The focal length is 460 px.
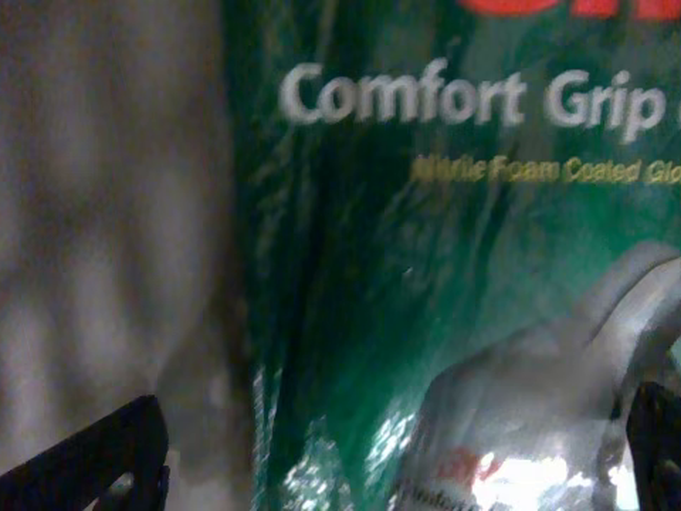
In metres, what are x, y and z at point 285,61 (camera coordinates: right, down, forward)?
(-0.009, -0.034, 0.083)

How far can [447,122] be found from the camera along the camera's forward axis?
85 mm

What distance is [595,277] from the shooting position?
9.1 centimetres

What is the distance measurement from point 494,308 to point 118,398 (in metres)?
0.079

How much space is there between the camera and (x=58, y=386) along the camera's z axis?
97mm

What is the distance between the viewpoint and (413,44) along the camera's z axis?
8.2cm

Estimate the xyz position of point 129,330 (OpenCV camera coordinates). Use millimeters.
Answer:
(-42, 15, 96)

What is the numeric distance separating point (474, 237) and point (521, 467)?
52 millimetres

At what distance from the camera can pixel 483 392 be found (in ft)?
0.309

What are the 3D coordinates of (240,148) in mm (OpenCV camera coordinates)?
(-19, -20, 89)

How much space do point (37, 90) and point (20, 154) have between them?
1.2cm

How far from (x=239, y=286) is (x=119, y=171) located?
3.1cm

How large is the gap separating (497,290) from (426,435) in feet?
0.111

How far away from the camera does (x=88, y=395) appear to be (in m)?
0.098

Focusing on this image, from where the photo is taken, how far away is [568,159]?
0.087 m

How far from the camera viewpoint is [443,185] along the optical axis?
8.7 cm

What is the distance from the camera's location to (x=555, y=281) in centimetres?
9.1

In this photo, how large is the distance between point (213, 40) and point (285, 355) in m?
0.060
